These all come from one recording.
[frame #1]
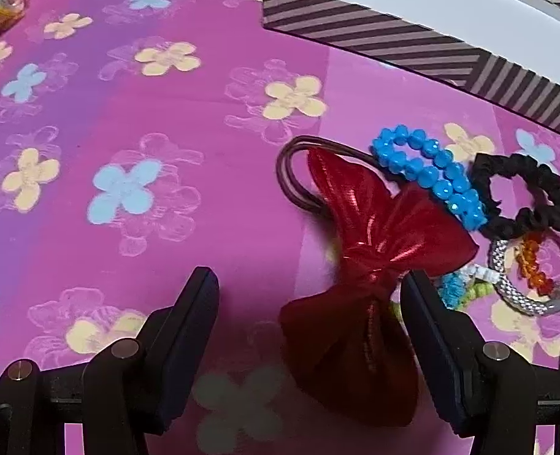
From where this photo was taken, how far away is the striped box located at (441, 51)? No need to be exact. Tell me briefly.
Estimated at 20cm.

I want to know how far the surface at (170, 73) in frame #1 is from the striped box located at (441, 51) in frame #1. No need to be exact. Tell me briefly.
~17cm

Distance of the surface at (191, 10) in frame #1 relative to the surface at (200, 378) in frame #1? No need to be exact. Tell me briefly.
25cm or so.

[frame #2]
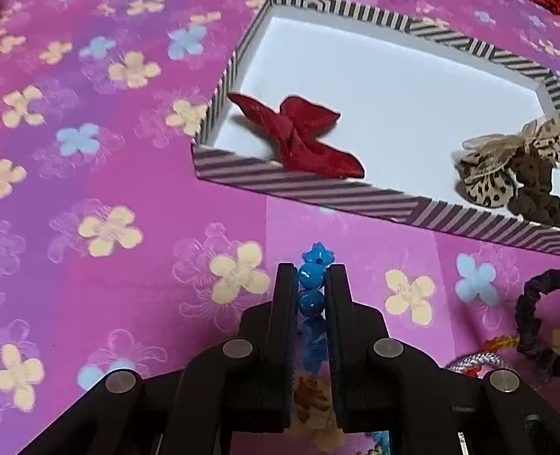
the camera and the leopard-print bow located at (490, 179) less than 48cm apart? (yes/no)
yes

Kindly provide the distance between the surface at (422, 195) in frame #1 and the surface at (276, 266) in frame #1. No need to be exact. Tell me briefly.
Around 7cm.

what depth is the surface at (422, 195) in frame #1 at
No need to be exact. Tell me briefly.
It's 15cm away.

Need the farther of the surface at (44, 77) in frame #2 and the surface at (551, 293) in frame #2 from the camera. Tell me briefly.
The surface at (44, 77) in frame #2 is farther.

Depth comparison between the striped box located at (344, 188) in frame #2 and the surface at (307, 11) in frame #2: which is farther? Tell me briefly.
The surface at (307, 11) in frame #2, by depth.

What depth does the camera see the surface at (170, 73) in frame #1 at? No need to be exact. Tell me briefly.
It's roughly 21cm from the lens.

